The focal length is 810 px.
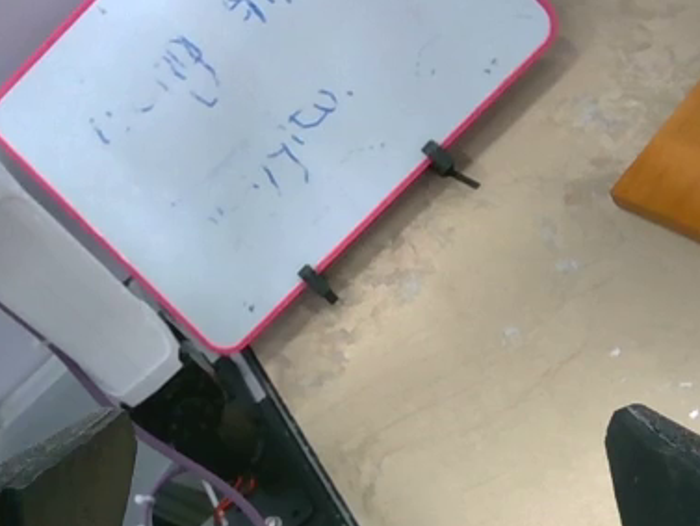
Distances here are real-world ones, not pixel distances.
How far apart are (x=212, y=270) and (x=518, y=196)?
0.887 ft

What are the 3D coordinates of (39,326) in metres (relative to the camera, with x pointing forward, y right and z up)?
(0.499, -0.190, -0.039)

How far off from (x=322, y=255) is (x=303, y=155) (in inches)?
3.44

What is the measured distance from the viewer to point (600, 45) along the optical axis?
2.365 ft

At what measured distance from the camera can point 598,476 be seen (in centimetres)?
51.9

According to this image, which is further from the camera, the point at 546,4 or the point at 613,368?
the point at 546,4

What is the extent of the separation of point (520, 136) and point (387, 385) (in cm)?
24.9

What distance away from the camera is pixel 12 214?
0.461 metres

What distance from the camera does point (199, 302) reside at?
2.337 feet

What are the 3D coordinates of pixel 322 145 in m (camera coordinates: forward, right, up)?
(0.708, -0.023, 0.099)

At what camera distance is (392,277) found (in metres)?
0.706

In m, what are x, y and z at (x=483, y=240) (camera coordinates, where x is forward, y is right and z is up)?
(0.674, 0.112, 0.018)

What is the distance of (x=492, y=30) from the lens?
707 millimetres

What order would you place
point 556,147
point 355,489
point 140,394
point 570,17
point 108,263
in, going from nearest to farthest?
point 140,394 < point 355,489 < point 556,147 < point 570,17 < point 108,263

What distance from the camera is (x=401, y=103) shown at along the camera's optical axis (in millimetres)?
708

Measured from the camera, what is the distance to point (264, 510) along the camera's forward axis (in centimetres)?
63.4

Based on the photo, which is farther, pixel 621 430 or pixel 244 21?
pixel 244 21

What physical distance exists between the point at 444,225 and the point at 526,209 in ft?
0.245

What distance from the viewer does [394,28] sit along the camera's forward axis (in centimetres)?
70.5

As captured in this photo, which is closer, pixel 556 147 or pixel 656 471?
pixel 656 471

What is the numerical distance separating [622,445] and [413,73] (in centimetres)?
59.9

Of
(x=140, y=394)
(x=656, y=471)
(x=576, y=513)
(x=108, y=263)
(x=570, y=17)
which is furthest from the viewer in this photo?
(x=108, y=263)

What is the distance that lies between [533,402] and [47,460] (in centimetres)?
49.8
